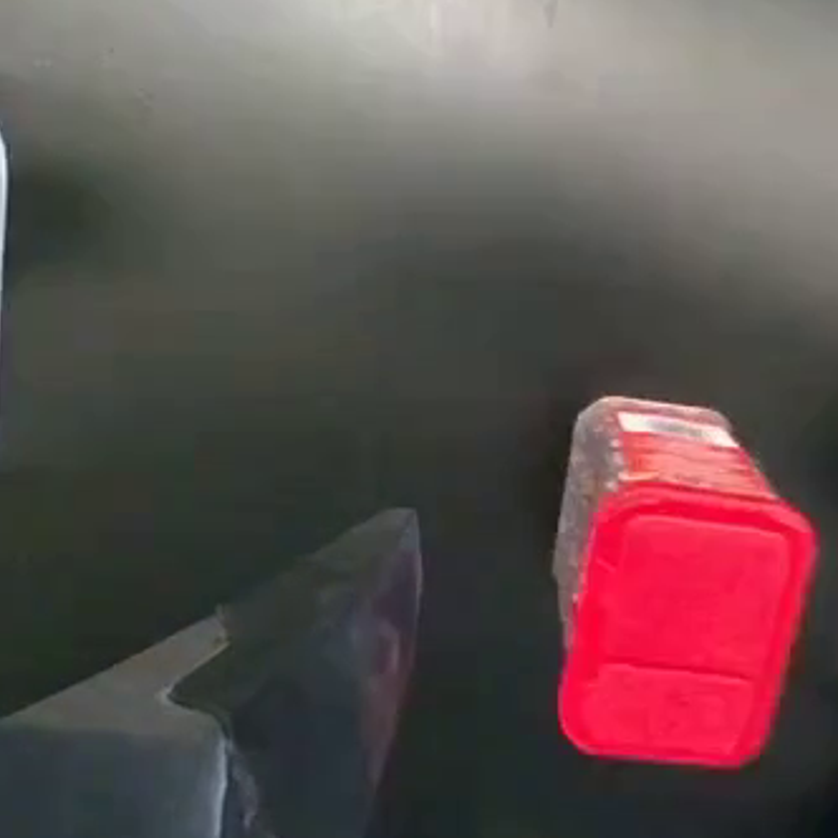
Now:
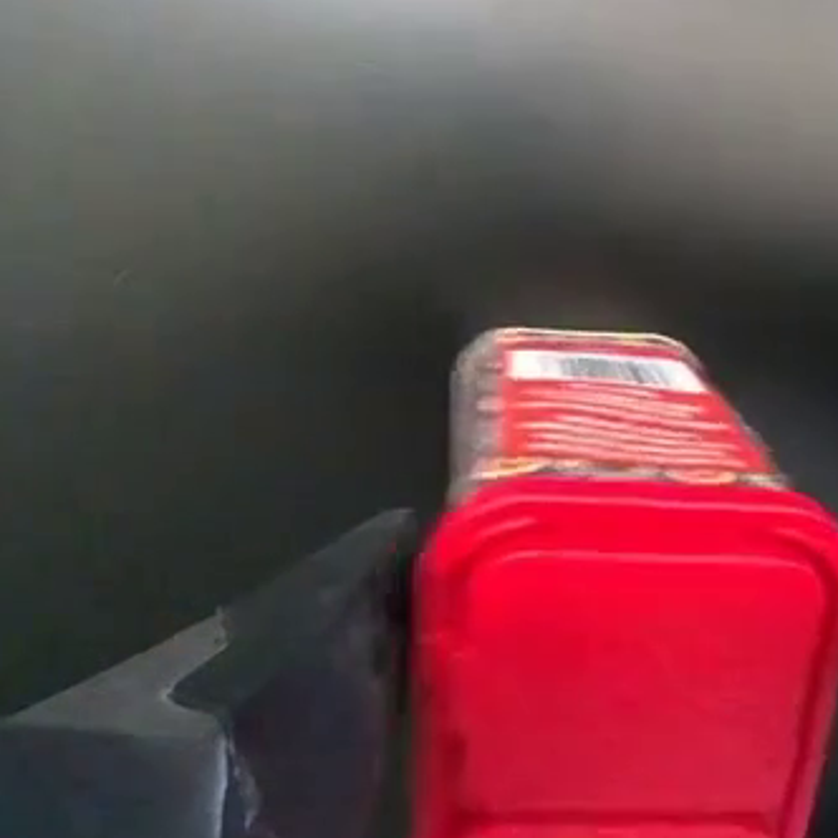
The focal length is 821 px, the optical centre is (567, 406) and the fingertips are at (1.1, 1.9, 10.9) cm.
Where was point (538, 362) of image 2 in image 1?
[638, 421]
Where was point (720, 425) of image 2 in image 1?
[743, 466]
